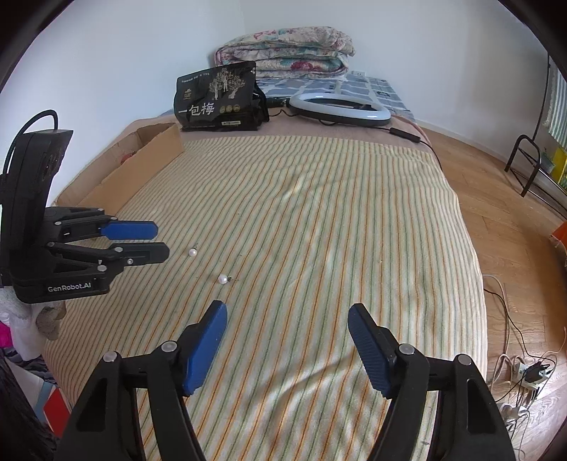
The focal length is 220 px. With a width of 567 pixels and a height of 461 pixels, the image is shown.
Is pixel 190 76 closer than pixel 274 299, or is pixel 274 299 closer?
pixel 274 299

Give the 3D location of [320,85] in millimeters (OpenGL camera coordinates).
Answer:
(156, 703, -758)

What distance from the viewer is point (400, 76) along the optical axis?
1018 millimetres

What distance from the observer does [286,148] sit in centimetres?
33.2

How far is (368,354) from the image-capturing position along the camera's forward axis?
0.080m

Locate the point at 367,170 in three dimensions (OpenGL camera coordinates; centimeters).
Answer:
(11.7, 10.8, -28.1)

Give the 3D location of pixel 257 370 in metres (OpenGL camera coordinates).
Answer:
(-0.021, -0.092, -0.143)

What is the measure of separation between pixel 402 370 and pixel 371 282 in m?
0.128

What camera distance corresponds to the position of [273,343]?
15.5 cm

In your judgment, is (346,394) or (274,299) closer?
(346,394)

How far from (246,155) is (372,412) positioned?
0.362 metres

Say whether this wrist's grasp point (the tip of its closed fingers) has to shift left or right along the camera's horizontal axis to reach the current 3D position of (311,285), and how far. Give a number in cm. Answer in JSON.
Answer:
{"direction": "right", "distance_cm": 2.1}

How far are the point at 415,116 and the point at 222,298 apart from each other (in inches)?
70.69

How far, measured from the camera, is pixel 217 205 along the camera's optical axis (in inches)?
10.11

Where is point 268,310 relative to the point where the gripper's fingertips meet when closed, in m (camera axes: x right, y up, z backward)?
(-0.015, -0.015, -0.043)

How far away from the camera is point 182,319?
0.171 metres

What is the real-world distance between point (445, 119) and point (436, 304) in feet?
5.826

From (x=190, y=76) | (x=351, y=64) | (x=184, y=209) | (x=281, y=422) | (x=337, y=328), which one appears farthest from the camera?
(x=351, y=64)

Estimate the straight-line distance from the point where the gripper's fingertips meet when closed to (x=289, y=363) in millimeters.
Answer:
52

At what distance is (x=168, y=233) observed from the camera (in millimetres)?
235

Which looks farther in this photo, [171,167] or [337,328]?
[171,167]

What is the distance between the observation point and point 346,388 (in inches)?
5.12

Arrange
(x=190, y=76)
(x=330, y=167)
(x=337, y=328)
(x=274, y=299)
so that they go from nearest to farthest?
(x=337, y=328) → (x=274, y=299) → (x=330, y=167) → (x=190, y=76)

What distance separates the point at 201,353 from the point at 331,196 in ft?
0.739

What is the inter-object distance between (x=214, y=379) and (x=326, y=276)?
5.08 inches

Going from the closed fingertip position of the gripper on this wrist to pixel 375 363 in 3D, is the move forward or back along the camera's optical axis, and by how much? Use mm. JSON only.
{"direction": "back", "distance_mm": 58}

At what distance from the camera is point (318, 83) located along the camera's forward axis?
79.2 centimetres
